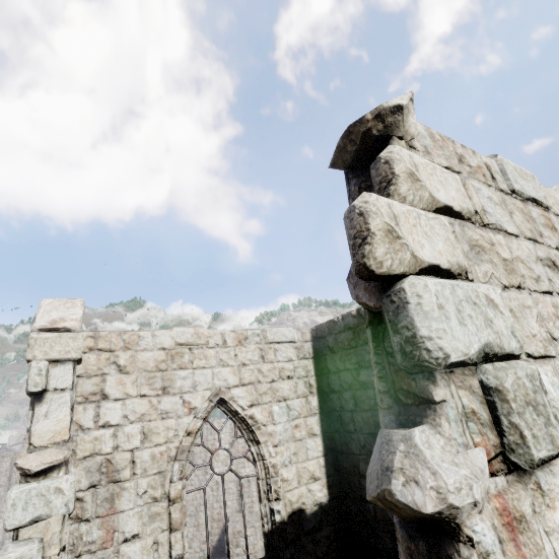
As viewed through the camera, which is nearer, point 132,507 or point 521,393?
point 521,393

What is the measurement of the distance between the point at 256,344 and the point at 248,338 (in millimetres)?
236

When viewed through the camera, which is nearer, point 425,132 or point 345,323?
point 425,132

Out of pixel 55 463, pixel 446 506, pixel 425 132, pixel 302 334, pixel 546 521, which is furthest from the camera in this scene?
pixel 302 334

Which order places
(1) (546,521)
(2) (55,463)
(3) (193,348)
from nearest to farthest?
1. (1) (546,521)
2. (2) (55,463)
3. (3) (193,348)

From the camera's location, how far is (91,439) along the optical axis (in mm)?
5017

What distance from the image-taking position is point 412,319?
1.36 m

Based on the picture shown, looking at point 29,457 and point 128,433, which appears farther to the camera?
point 128,433

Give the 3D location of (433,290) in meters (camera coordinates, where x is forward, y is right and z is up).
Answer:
(1.37, 0.63, -0.05)

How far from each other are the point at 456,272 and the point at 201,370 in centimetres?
564

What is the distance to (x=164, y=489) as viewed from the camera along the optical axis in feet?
17.4

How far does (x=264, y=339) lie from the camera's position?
7.44 metres

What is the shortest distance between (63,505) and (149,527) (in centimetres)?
240

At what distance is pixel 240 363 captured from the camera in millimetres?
6893

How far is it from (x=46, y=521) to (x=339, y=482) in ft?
18.6

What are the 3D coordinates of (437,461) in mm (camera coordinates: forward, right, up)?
(1150, 550, -636)

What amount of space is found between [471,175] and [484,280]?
37.1 inches

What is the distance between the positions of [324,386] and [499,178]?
606 centimetres

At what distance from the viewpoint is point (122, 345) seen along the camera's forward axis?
5.78m

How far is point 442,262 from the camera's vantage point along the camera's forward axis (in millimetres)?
1562

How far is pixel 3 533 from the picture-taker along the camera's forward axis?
941 inches

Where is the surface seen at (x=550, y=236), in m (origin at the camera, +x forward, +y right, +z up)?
(2.77, 2.22, 0.34)

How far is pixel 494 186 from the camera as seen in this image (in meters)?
2.53
